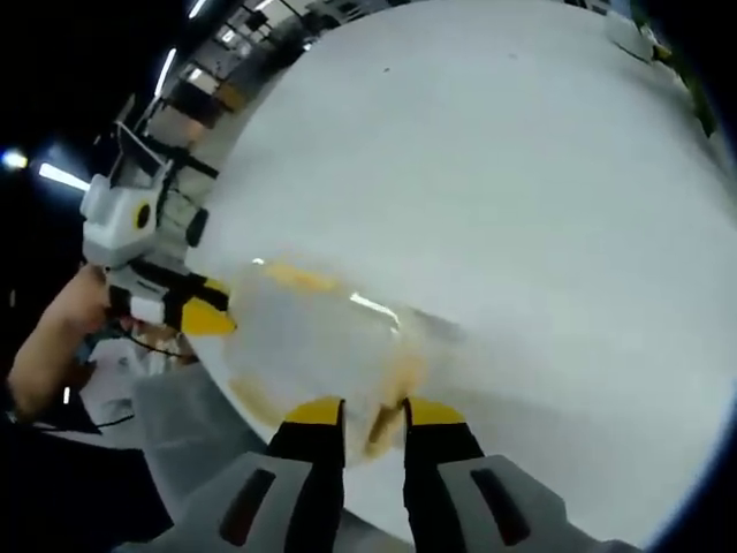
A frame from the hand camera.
Input: Which lies at a shorter distance from the camera: the surface at (503, 202) or the surface at (364, 99)? Format: JSON
Output: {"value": "surface at (503, 202)"}
Input: Work out how far the surface at (546, 274) is from the camera's viewpoint. Answer in mm. Format: JSON
Output: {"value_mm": 147}
Input: How far apart are the surface at (364, 99) and the surface at (556, 375) in real space, point to point? Answer in mm. Format: JSON
Output: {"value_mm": 407}
Input: How far away does the surface at (241, 192) sit from the point where this was shot? Answer in mm. Format: JSON
Output: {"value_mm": 408}
Input: Estimate the distance between the camera and the surface at (556, 375). Answer in mm. Format: JSON
Output: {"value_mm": 128}
Input: Give me the depth of the surface at (408, 143). Answer in mm. Format: JSON
Output: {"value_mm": 233}
Input: The surface at (537, 324) is how far from the camera? Answer in mm. Format: JSON
Output: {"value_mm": 145}
Input: How far does the surface at (241, 192) sit from the surface at (503, 202)? Answer in mm. Format: JSON
Output: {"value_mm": 450}
